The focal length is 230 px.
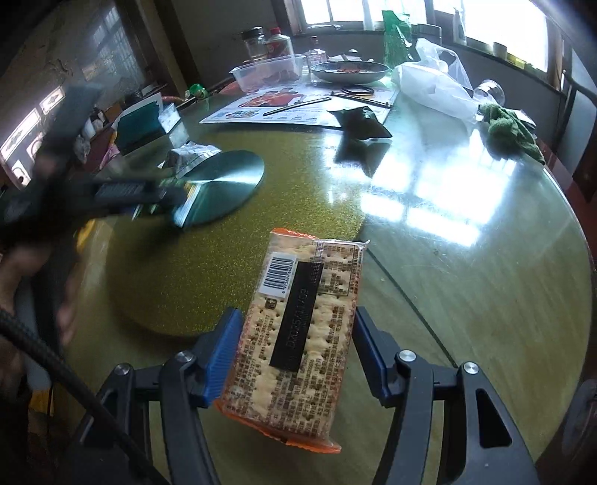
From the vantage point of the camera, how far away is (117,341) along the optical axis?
16.9cm

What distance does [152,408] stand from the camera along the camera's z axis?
13.0 centimetres

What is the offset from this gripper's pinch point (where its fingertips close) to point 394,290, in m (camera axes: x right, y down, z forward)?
(0.069, -0.009, 0.023)

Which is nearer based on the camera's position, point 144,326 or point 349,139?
point 144,326

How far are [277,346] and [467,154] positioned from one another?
0.297 m

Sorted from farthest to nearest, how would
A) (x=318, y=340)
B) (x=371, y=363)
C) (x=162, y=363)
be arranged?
(x=162, y=363) > (x=318, y=340) > (x=371, y=363)

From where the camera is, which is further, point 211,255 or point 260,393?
point 211,255

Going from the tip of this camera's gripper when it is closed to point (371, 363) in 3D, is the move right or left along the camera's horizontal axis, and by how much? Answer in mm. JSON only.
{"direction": "right", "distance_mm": 28}

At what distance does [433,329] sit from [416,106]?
0.335 m

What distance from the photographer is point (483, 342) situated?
113mm

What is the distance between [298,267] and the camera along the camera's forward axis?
0.121m

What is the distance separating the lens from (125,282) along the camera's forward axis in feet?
0.604

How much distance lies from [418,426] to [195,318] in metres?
0.152

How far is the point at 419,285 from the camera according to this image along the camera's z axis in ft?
0.488

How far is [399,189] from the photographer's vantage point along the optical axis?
7.65 inches

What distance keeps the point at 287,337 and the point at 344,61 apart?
2.018 feet

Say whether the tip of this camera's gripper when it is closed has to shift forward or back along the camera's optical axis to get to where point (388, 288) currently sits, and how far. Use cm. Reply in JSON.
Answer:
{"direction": "forward", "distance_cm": 2.5}

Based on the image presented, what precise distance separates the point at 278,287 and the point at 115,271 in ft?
0.674

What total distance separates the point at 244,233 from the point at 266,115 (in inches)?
8.85

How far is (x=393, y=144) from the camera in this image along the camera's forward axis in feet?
0.741

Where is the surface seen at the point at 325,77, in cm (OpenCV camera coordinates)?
(6.0, -35.1, 36.2)

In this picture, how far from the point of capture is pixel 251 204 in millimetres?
204

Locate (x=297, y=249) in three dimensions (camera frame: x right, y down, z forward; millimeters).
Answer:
(1, -1, 128)

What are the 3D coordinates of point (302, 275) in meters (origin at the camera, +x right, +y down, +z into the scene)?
(0.003, 0.012, 0.118)

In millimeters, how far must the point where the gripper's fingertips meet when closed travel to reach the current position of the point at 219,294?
64

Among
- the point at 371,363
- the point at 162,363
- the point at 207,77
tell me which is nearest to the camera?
the point at 371,363

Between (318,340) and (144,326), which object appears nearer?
(318,340)
